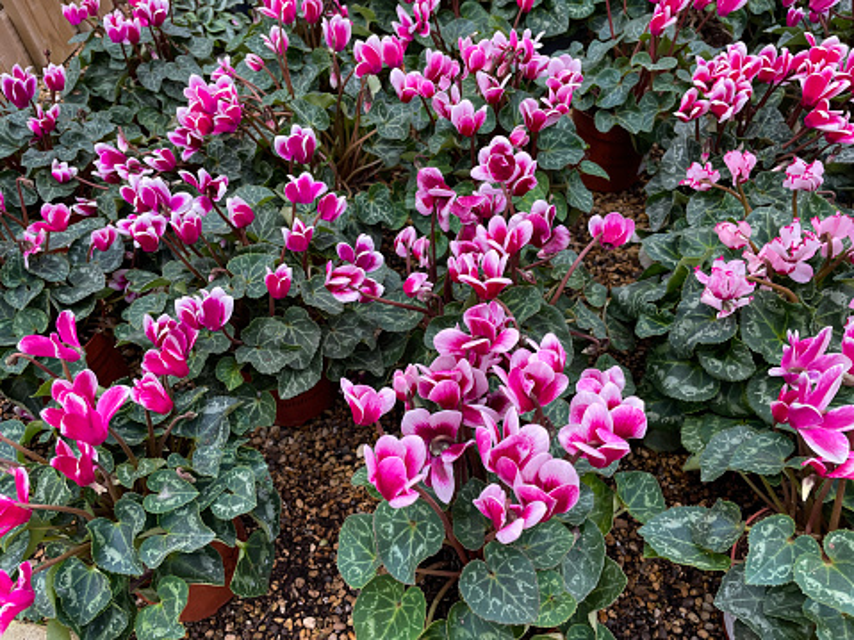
Q1. Along whichever side is longest, how long is the magenta flower at (437, 446)?
A1. approximately 6.2 centimeters

Q2. Checking: how far is the green leaf at (680, 539) from the magenta flower at (437, 446)?
A2. approximately 21.6 centimeters

Q3. The green leaf at (680, 539) is how far from the camera?
A3. approximately 68.4 centimeters

